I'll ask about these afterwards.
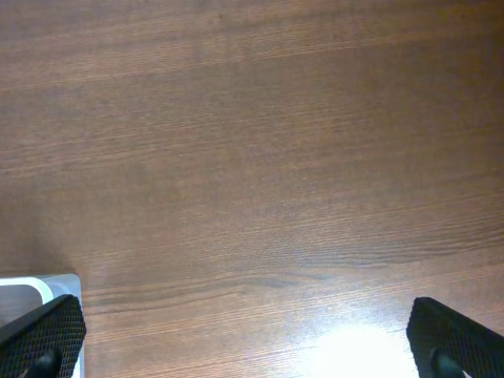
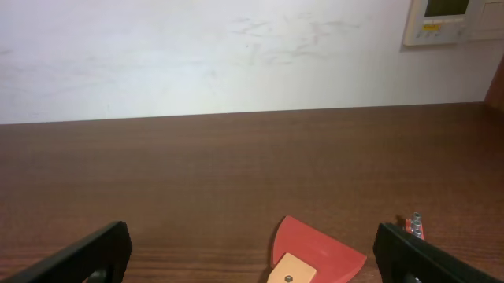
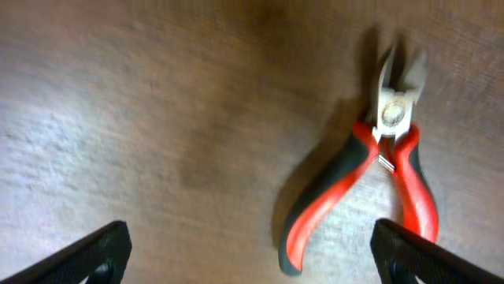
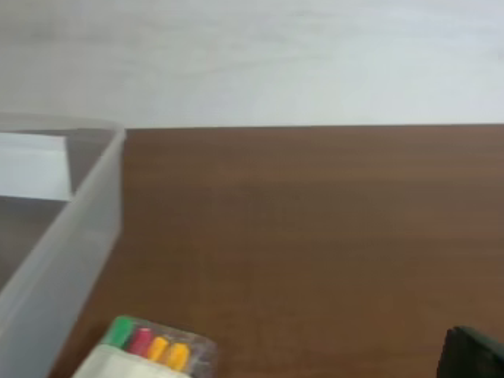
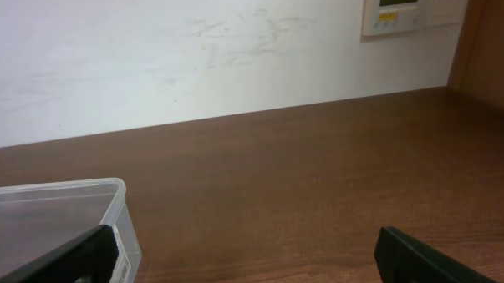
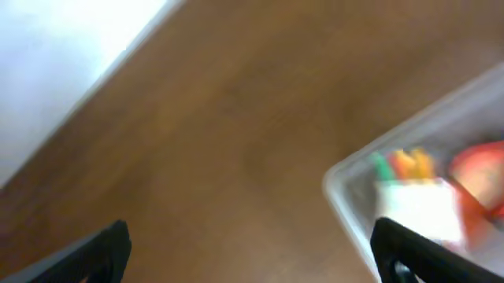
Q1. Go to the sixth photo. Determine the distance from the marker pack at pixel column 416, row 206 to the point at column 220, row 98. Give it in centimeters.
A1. I get 27.5 centimeters.

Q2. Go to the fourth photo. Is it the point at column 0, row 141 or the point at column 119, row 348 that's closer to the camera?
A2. Looks like the point at column 119, row 348.

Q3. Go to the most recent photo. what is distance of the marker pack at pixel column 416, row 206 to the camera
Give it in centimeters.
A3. That's 26.4 centimeters.

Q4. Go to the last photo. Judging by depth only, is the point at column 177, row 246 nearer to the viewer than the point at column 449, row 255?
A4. no

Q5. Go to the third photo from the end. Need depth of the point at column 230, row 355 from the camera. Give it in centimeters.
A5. Maybe 30.7 centimeters.

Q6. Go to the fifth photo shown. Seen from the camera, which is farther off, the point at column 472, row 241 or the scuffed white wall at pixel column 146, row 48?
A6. The farther one is the scuffed white wall at pixel column 146, row 48.

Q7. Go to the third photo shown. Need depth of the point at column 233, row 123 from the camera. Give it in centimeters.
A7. The camera is 10.1 centimeters from the point at column 233, row 123.

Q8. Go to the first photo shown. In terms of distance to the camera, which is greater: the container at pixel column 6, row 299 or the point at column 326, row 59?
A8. That would be the point at column 326, row 59.

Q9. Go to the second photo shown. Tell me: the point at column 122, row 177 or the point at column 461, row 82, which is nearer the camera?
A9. The point at column 122, row 177 sits closer.

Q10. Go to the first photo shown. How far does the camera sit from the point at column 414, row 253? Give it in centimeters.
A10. It's about 42.0 centimeters away.

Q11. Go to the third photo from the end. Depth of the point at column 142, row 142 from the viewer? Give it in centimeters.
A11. It's roughly 58.7 centimeters from the lens.

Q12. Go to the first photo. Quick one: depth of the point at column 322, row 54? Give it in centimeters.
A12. The camera is 43.4 centimeters from the point at column 322, row 54.

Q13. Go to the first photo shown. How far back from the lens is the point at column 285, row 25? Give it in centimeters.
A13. It's 43.3 centimeters away.

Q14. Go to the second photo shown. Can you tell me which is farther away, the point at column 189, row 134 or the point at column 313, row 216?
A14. The point at column 189, row 134 lies farther out.

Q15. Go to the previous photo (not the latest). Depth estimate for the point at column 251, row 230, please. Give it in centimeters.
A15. Roughly 32.2 centimeters from the viewpoint.

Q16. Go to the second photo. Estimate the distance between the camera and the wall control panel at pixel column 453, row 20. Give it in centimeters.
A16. Looks like 52.1 centimeters.

